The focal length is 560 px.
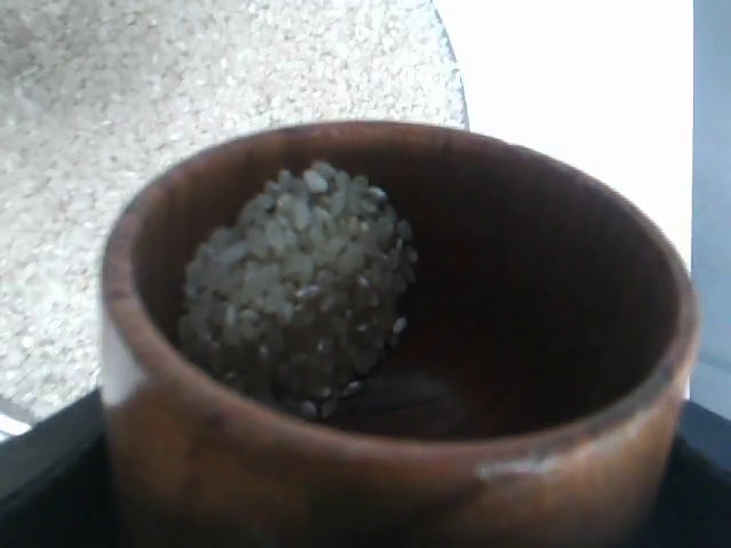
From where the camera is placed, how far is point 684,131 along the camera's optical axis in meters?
0.377

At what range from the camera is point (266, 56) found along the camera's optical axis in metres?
0.213

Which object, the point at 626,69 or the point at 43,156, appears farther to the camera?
the point at 626,69

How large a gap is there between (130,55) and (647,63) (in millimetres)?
306

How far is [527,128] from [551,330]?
0.233 meters

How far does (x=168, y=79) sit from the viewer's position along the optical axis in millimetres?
198

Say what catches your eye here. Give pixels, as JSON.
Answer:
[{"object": "wooden cup", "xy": [344, 481]}]

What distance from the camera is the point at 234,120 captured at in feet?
0.709

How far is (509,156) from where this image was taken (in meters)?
0.104

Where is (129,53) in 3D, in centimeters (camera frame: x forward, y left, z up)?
(18.7, 7.7, 6.5)

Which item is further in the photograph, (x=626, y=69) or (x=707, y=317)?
(x=707, y=317)

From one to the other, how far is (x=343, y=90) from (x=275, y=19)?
3.7 cm

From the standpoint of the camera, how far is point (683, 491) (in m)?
0.074

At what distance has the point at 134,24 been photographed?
7.20 inches

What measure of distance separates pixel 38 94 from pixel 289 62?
0.086 metres

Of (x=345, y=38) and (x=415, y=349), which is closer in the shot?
(x=415, y=349)

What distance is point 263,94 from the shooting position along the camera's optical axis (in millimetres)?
219

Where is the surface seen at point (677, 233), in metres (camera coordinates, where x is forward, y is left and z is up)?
(0.386, -0.212, 0.012)
